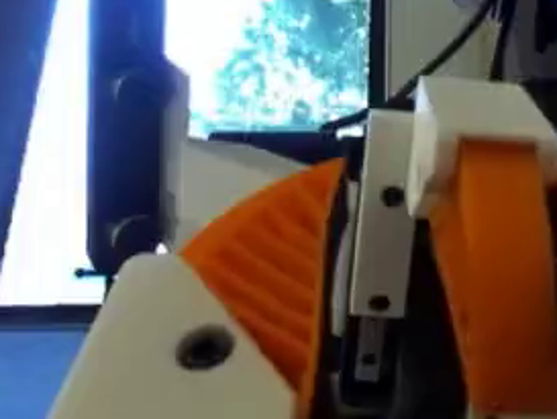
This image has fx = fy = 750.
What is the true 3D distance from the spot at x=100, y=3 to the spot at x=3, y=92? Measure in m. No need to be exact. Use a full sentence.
The spot at x=3, y=92 lies at a distance from the spot at x=100, y=3 of about 2.2m.
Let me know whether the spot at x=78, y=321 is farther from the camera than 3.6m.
No.
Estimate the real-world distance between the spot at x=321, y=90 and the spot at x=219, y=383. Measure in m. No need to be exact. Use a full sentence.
The estimated distance from the spot at x=219, y=383 to the spot at x=321, y=90 is 2.5m.
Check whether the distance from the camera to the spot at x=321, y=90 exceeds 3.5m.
No.
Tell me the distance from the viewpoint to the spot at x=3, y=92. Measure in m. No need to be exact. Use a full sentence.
From the look of it, the spot at x=3, y=92 is 2.4m from the camera.
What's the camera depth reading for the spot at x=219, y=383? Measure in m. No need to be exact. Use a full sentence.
The distance from the camera to the spot at x=219, y=383 is 0.1m.
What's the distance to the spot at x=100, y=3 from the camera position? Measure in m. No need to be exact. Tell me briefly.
From the lens, the spot at x=100, y=3 is about 0.3m away.
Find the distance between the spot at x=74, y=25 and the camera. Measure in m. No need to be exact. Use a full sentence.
From where the picture was taken, the spot at x=74, y=25 is about 2.5m away.
